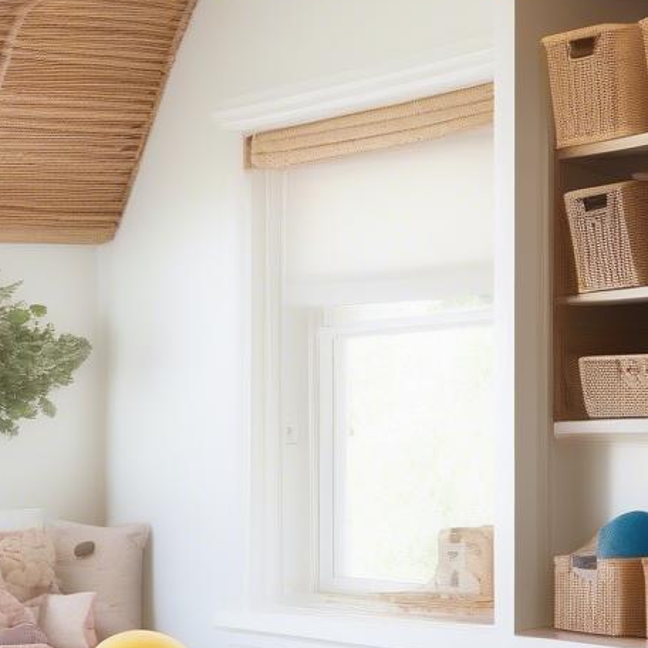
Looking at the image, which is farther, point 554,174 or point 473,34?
point 473,34

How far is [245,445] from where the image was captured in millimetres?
5131

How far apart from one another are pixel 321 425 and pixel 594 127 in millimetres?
1785

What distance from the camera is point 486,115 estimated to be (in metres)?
4.39

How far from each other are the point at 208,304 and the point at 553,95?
1.91 metres

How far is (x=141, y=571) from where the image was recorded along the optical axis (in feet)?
18.2

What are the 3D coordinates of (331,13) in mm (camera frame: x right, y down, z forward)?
(18, -774, 4877)

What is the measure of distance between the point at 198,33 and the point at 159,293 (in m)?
0.74

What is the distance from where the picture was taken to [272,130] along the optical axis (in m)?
5.12

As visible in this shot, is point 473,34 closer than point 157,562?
Yes

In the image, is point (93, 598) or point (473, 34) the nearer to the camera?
point (473, 34)

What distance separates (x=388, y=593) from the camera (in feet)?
15.8

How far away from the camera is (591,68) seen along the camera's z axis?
3.52 meters

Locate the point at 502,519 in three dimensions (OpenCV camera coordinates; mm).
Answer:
(338, 370, 3624)

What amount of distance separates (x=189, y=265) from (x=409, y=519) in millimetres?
1057

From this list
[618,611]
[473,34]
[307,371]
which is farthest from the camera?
[307,371]

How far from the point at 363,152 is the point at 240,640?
4.38 ft

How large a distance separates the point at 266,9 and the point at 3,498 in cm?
166

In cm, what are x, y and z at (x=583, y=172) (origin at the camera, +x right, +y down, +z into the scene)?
(50, -29, 375)

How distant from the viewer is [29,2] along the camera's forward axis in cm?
515

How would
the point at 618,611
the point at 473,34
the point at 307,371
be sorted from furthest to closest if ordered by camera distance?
the point at 307,371, the point at 473,34, the point at 618,611

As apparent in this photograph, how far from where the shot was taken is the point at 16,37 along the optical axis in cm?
528

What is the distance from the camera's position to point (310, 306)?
514 cm
